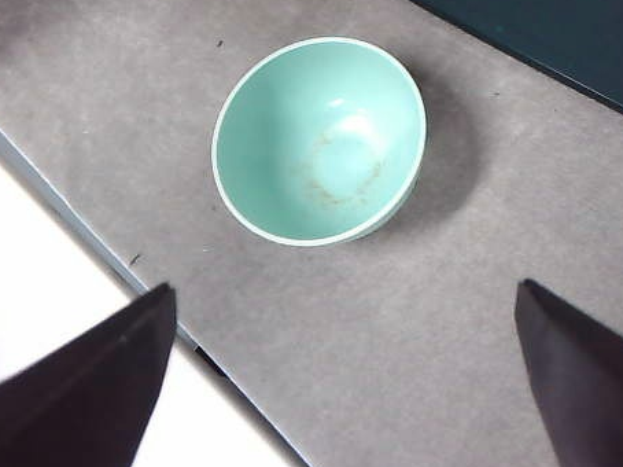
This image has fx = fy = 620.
Q1. Which lateral side of the fingertips, as seen in the photo, is the bowl @ 319,139 on?
1. right
2. left
A1. 2.

Q2. Does pushing the gripper 20 centimetres ahead make its fingertips overshoot the bowl @ 319,139?
1. Yes
2. No
A2. 2.

